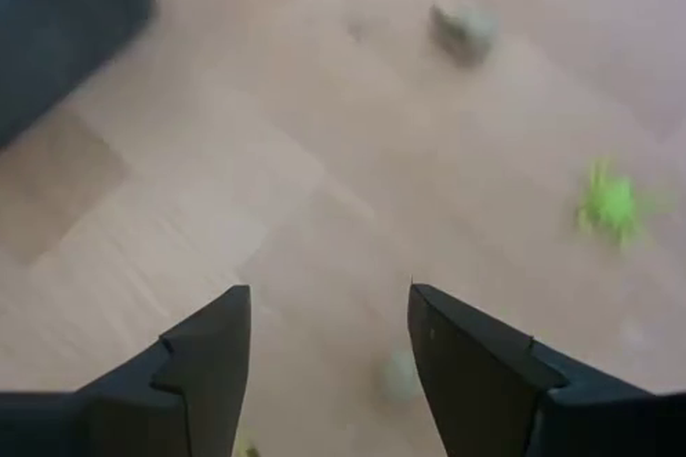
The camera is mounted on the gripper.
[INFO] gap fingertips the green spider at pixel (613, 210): 12.1 centimeters.
